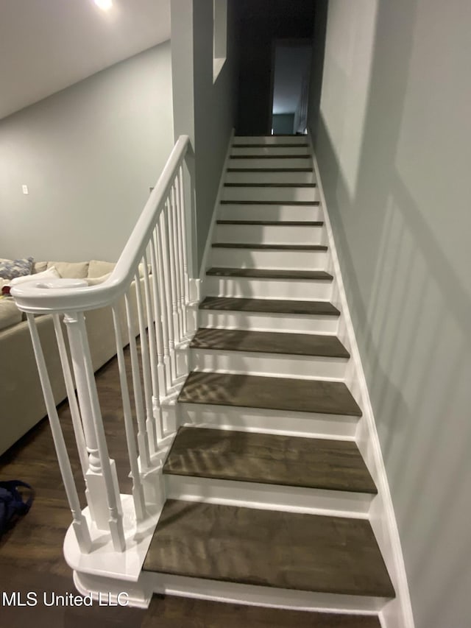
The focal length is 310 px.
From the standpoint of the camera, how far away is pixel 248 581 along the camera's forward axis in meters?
1.03

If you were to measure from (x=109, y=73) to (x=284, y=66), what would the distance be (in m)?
3.25

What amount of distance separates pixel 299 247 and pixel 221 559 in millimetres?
1723

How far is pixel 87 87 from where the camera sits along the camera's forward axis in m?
3.68

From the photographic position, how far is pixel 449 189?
0.86m

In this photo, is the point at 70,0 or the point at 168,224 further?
the point at 70,0

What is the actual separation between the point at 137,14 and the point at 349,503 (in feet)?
13.5

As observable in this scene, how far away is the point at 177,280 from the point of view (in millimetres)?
1523

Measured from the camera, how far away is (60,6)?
8.32 ft

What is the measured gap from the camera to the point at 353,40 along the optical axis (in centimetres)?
175

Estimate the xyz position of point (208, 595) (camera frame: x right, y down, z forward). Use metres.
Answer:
(-0.09, 0.99, 1.10)

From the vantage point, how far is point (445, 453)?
83cm

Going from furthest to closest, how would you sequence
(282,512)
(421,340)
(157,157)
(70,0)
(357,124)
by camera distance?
(157,157) > (70,0) > (357,124) > (282,512) > (421,340)

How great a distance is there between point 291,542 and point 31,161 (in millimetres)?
4901

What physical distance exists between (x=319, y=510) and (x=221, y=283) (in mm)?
1295

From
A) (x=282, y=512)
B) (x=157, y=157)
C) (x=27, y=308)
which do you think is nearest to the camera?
(x=27, y=308)

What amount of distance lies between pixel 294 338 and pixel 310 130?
2.43 metres

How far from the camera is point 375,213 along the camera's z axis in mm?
1384

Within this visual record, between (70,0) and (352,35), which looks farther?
(70,0)

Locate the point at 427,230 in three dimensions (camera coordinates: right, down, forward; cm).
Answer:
(59, -26, 97)

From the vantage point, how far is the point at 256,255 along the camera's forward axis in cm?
211

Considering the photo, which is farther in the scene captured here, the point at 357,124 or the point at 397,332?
the point at 357,124

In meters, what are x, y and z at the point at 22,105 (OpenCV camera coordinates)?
(-2.57, -2.51, 3.78)
